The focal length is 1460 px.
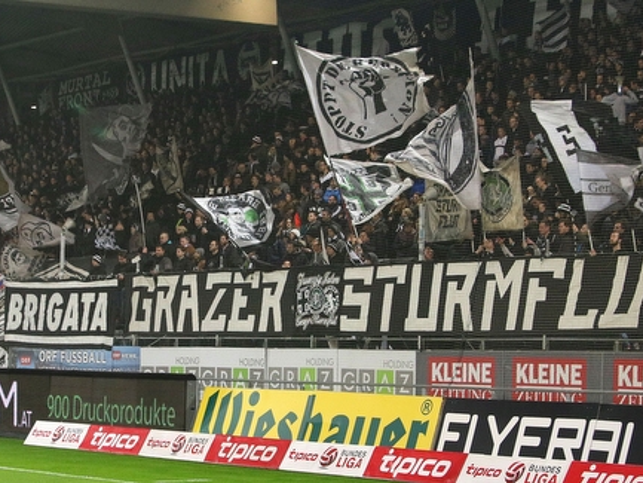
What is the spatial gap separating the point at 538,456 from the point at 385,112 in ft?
20.6

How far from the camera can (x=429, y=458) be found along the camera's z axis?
16.1 meters

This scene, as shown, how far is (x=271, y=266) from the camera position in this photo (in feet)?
74.4

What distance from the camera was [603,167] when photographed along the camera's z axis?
66.8 feet

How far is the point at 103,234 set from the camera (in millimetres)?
31050

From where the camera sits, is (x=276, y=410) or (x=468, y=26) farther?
(x=468, y=26)

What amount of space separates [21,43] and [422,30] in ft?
37.6

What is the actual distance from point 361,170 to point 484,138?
12.7 feet

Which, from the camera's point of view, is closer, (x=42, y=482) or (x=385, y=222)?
(x=42, y=482)

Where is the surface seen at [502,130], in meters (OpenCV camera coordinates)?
(2.99, -1.85, 24.48)

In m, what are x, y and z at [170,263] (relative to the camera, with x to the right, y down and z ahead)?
(-2.82, 0.41, 27.10)

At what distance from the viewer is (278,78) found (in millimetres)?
32167

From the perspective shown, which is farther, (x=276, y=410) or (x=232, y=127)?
(x=232, y=127)

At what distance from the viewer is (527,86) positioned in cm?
2540

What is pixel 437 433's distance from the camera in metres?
17.0

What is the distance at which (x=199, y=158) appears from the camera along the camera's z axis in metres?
31.9

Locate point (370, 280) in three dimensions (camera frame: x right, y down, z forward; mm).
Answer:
(696, 551, 20972)

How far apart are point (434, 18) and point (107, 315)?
32.2ft

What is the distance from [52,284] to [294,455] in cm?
988

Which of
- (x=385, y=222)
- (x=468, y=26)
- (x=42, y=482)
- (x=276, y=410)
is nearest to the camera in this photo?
(x=42, y=482)

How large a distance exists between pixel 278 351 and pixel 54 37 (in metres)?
16.3

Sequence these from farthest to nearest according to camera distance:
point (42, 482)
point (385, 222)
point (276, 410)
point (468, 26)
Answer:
point (468, 26) > point (385, 222) > point (276, 410) > point (42, 482)

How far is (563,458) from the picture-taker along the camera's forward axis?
15847 mm
